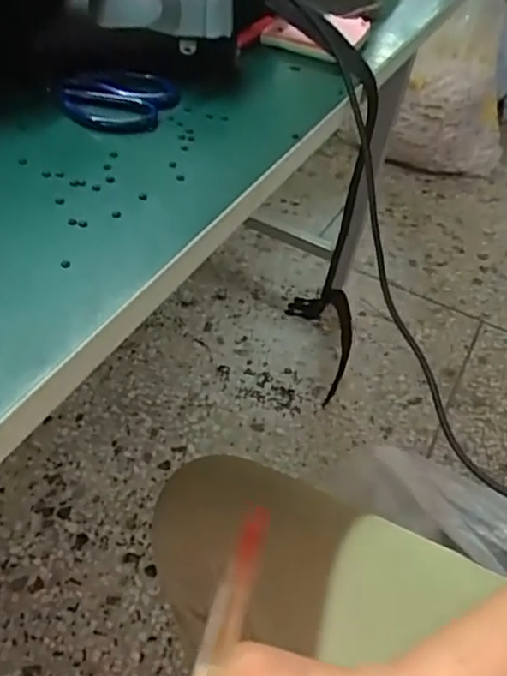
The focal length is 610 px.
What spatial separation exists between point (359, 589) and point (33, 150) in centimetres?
36.4

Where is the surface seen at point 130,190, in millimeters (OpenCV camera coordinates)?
(-68, -81, 336)

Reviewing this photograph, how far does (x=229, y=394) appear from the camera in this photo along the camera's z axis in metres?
1.178

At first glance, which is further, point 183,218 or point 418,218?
point 418,218

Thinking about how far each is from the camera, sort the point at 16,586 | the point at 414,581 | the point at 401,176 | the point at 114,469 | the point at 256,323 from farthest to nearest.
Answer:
the point at 401,176, the point at 256,323, the point at 114,469, the point at 16,586, the point at 414,581

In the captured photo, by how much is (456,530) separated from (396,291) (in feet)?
3.040

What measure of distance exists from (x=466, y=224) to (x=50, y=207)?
152.0cm

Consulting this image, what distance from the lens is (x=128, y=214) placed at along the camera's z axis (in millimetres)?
323

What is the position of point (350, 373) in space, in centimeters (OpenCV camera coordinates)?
(19.8, 7.2, 124.1)

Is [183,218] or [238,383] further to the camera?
[238,383]

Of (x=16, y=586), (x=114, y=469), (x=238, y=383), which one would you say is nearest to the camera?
(x=16, y=586)

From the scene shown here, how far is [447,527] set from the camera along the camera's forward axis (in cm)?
58.9

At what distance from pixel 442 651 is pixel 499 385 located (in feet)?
3.577

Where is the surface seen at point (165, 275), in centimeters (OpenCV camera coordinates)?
(-4.2, -3.0, 29.4)

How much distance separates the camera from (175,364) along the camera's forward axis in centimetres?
121.9

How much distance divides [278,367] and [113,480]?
15.82 inches

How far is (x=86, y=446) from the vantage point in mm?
1053

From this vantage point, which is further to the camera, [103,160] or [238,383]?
[238,383]

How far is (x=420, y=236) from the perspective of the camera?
5.213ft

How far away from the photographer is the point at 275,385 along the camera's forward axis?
120.9 centimetres

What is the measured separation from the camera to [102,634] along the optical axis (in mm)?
856

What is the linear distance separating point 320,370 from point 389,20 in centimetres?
76.6

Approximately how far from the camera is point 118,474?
3.372 feet
